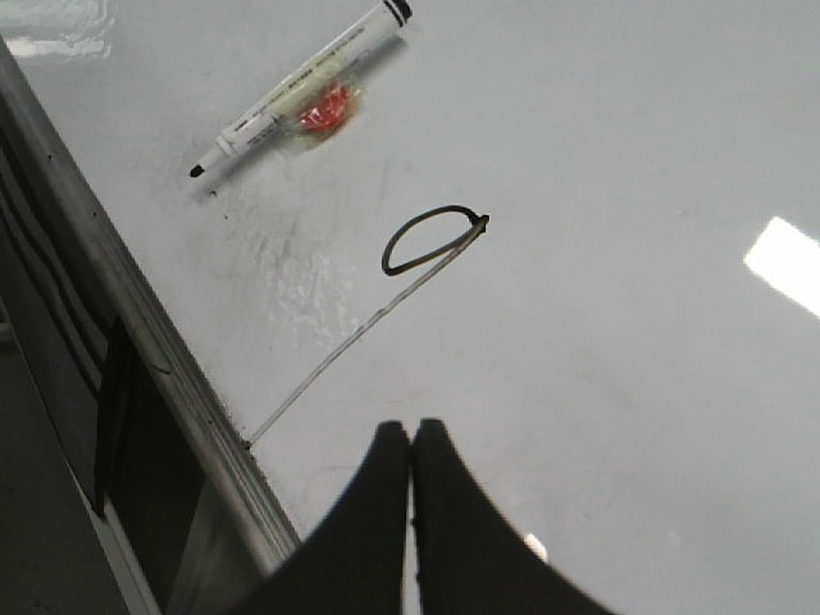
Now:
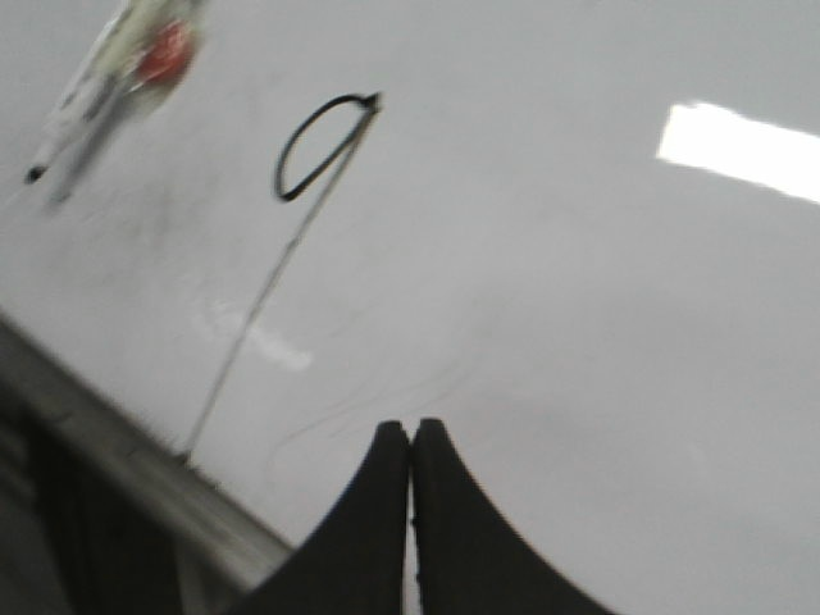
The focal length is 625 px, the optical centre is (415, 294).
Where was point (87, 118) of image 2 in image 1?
[251, 143]
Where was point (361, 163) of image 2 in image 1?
[457, 268]
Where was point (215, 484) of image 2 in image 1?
[264, 478]
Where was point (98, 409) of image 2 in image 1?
[191, 382]
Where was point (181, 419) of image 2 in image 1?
[254, 414]
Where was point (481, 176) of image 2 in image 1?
[546, 319]
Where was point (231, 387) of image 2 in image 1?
[298, 406]
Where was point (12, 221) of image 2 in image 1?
[164, 196]
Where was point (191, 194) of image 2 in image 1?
[314, 235]
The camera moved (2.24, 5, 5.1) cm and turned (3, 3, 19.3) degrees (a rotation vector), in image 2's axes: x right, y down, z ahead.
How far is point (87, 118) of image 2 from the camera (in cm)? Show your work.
Match in image 1: (251, 143)
Lens distortion: small
Corrected for the turn = (251, 143) rotated by (-3, -3, -19.3) degrees = (182, 243)
Disparity in y = 243 − 118 = 125 px
Pixels from centre = 243 − 294 = -51 px
Depth = (focal length × move down − pixels from centre × move ahead) ÷ disparity = (625 × 5 − (-51) × 5.1) ÷ 125 = (3125 − (-260.1)) ÷ 125 = 3385.1 ÷ 125 = 27.1 cm
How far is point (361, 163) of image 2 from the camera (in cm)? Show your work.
Match in image 1: (457, 268)
Lens distortion: small
Corrected for the turn = (457, 268) rotated by (-3, -3, -19.3) degrees = (419, 293)
Disparity in y = 293 − 163 = 130 px
Pixels from centre = 293 − 294 = -1 px
Depth = (focal length × move down − pixels from centre × move ahead) ÷ disparity = (625 × 5 − (-1) × 5.1) ÷ 130 = (3125 − (-5.1)) ÷ 130 = 3130.1 ÷ 130 = 24.1 cm
